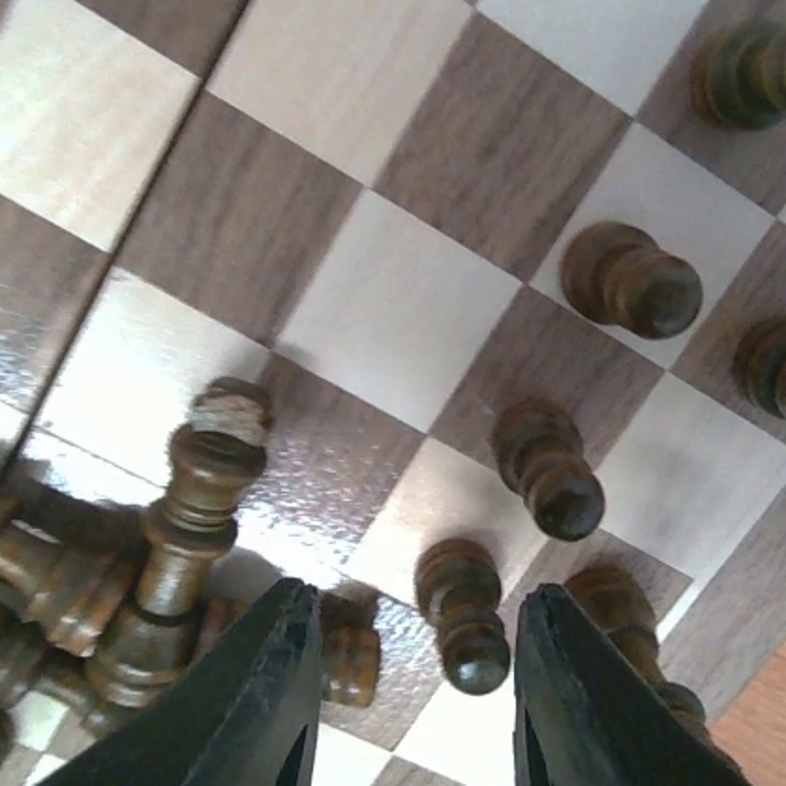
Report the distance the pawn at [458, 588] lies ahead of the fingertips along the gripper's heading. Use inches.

0.9

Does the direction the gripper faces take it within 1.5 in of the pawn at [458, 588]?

Yes

